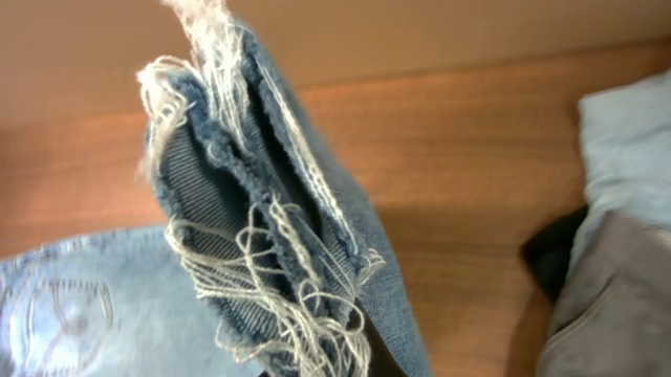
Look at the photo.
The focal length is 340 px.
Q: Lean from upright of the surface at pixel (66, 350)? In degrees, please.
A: 90
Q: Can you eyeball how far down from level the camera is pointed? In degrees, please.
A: 65
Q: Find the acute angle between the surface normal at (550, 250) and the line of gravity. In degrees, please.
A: 32
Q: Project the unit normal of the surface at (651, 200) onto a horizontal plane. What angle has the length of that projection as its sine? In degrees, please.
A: 6
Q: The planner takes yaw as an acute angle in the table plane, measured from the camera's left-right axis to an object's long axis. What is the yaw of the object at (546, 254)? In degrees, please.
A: 63
